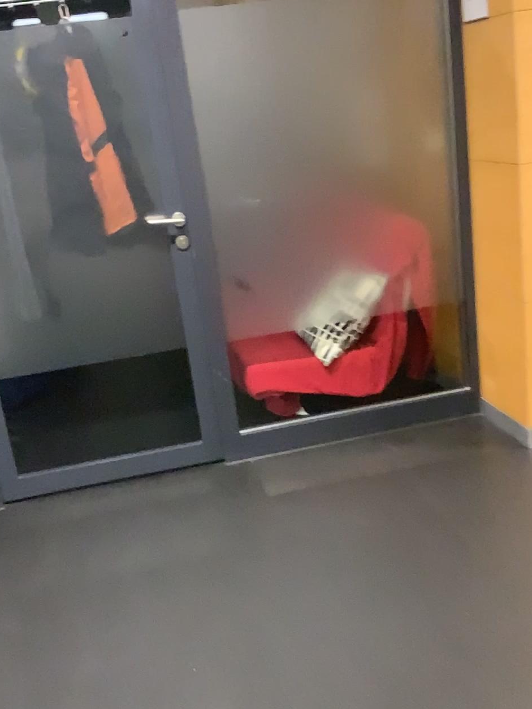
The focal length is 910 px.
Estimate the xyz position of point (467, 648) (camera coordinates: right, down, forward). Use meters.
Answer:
(0.52, 0.76, 2.30)

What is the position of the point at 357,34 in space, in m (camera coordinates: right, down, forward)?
(0.35, -1.21, 3.48)

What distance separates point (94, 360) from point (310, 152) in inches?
46.2

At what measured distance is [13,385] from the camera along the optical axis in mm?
3699

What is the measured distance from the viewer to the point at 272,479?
3507 mm

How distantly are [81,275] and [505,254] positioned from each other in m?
1.62

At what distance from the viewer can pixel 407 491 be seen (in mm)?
3249

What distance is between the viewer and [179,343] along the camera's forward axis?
12.1 feet

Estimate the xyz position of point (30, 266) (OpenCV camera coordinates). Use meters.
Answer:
(-0.89, -0.33, 3.46)

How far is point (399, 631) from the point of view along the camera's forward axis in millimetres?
2418

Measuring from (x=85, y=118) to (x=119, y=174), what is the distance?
23 centimetres

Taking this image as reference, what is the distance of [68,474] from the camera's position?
3674mm

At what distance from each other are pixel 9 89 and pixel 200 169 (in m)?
0.73

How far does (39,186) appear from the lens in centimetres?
341

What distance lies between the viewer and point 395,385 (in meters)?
4.03

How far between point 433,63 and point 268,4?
0.68m

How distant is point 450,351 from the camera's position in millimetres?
4042

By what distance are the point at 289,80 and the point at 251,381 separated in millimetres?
1202
